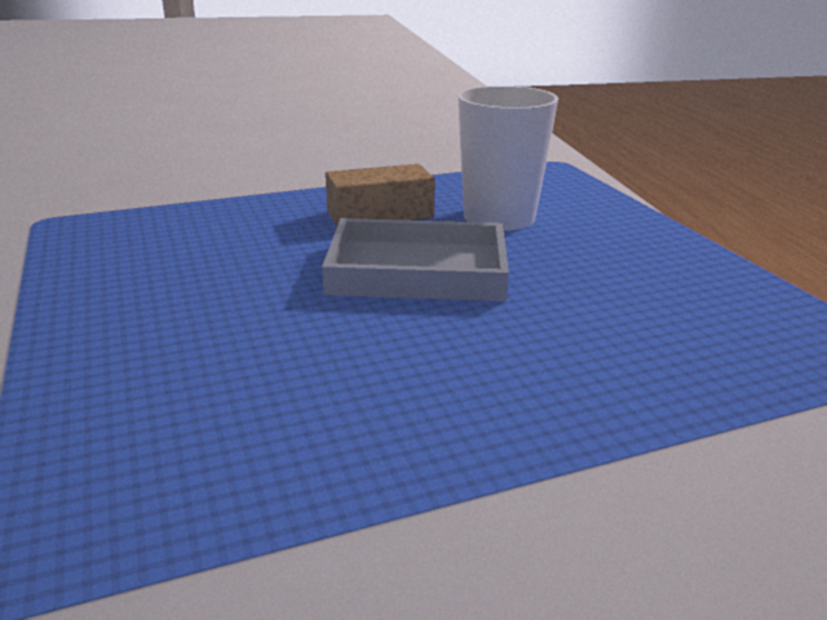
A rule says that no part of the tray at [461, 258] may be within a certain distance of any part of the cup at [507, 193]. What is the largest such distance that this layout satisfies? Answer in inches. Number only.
1.2

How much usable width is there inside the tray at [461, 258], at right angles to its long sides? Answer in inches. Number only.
2.5

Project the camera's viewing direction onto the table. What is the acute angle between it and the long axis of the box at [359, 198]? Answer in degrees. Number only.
72

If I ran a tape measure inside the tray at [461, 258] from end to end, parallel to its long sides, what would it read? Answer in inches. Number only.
3.7

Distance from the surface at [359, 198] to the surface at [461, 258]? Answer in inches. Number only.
3.6

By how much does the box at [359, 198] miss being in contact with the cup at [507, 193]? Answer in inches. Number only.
0.7

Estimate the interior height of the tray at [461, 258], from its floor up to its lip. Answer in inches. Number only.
0.5

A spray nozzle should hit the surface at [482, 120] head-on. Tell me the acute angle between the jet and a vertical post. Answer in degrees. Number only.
85

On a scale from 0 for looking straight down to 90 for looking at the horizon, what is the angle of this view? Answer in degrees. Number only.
62

